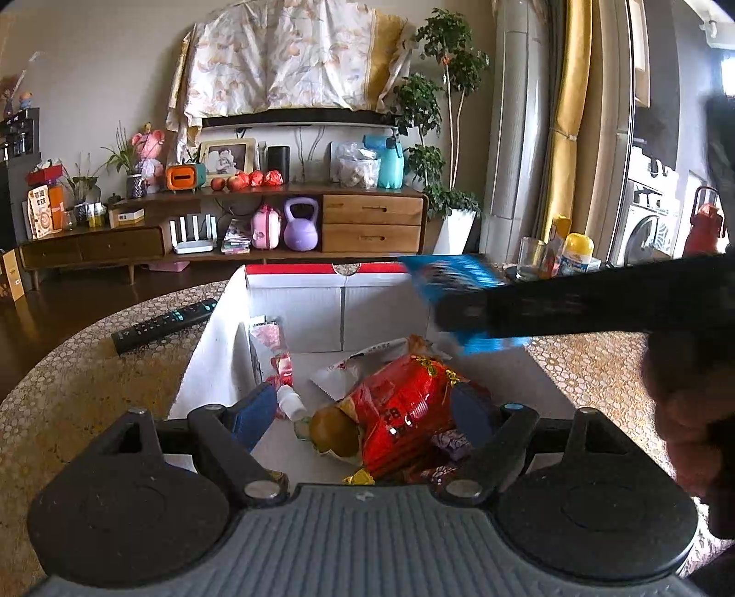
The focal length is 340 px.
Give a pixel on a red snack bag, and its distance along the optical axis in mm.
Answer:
[404,404], 212 mm

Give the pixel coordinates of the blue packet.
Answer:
(454, 273)

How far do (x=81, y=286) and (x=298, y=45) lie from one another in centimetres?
179.9

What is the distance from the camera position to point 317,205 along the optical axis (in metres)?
1.60

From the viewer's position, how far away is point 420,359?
0.24 m

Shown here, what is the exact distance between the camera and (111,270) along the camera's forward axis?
1699 mm

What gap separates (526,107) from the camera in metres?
1.38

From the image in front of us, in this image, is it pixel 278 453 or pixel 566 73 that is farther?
pixel 566 73

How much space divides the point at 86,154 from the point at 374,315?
7.384ft

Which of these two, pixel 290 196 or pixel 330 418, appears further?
pixel 290 196

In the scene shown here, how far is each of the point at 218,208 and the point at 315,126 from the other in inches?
27.24

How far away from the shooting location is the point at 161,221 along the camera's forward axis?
1.52 m

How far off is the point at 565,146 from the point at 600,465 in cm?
184.5

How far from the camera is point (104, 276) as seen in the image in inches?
65.00

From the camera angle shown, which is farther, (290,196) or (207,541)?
(290,196)

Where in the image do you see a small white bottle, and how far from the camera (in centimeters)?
(291, 402), 25.5 centimeters

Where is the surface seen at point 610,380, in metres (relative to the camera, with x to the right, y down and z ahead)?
(0.314, 0.095, 0.352)

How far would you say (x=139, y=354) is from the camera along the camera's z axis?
35.0 cm

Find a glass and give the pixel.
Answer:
(533, 261)

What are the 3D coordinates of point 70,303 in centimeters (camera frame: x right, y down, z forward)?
(-159.2, -1.2, 135.8)

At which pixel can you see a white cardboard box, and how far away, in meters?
[294,312], 0.358 meters

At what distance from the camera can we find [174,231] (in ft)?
5.26

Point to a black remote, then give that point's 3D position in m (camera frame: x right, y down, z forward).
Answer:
(166, 323), at (-0.256, 0.023, 0.391)
